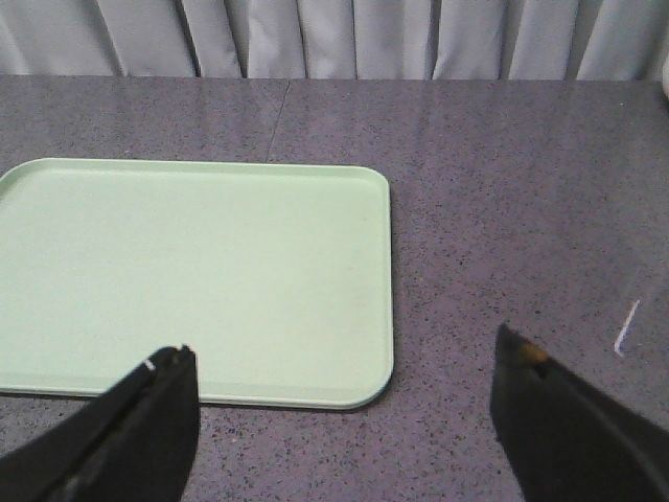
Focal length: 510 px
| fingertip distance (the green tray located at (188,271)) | 0.321m |
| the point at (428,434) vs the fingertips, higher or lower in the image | lower |
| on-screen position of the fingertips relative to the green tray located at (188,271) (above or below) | below |
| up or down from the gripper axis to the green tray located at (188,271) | down |
